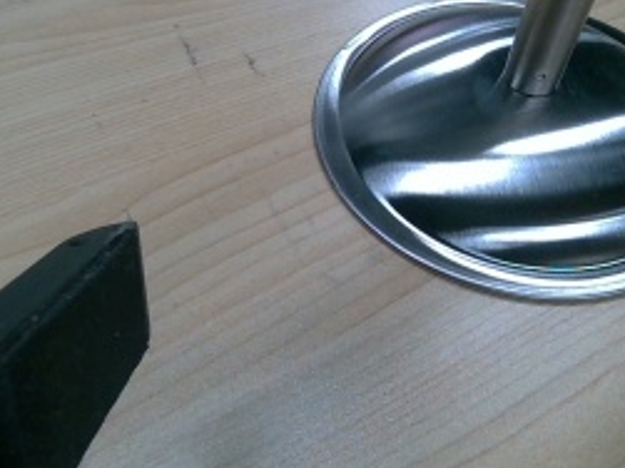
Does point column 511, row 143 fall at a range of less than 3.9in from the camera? no
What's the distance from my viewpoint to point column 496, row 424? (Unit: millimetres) around 141mm
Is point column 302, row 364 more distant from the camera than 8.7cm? yes
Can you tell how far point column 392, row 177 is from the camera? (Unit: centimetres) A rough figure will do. around 18cm
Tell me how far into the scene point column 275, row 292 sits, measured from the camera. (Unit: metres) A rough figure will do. around 0.16m
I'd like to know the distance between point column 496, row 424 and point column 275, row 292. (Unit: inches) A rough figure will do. around 3in
